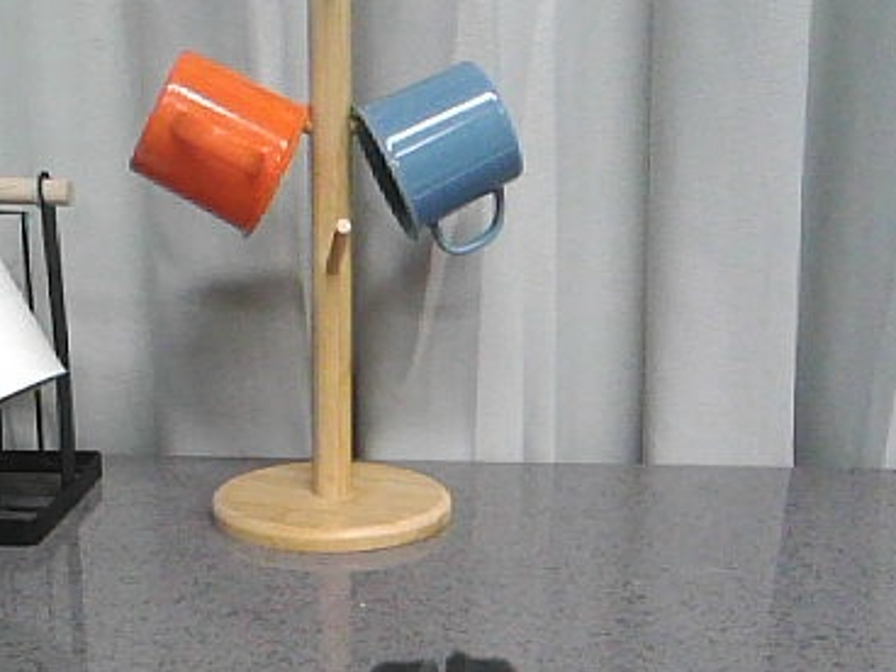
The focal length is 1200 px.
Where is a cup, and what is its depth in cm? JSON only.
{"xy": [220, 135], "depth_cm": 59.5}
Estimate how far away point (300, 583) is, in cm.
57.3
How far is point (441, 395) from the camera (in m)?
0.782
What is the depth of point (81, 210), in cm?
76.4
